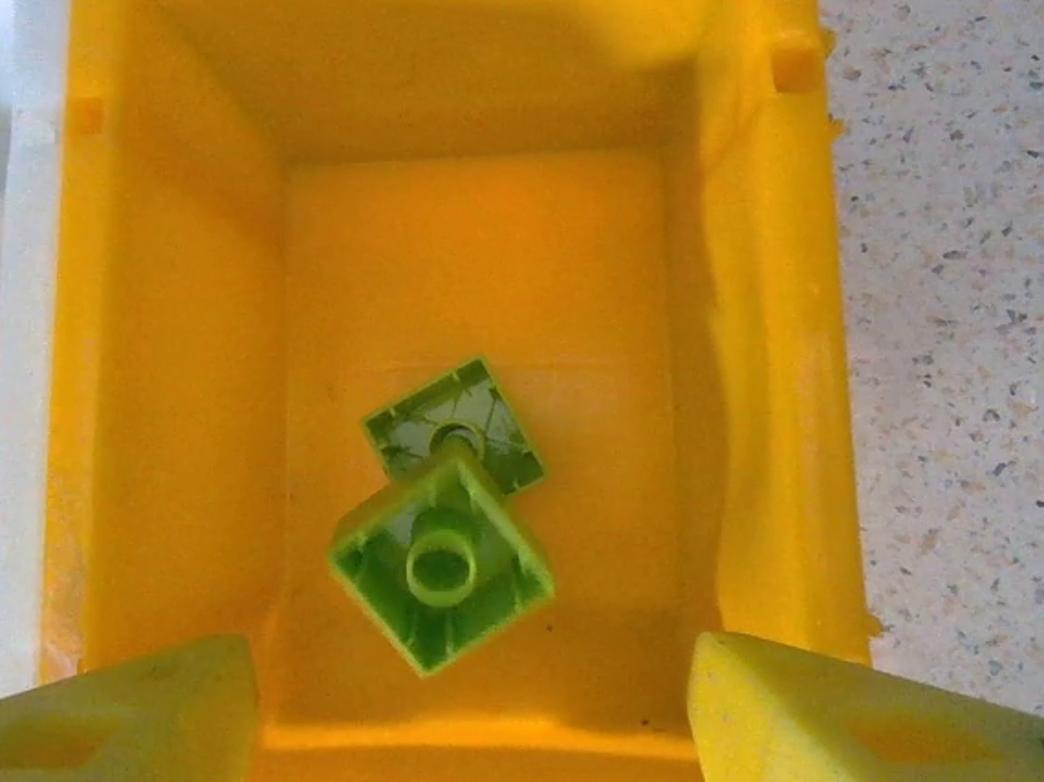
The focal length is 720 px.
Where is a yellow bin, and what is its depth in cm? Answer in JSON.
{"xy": [354, 176], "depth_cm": 18.8}
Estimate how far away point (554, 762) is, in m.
0.150
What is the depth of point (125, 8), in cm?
11.8
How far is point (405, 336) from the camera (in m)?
0.184
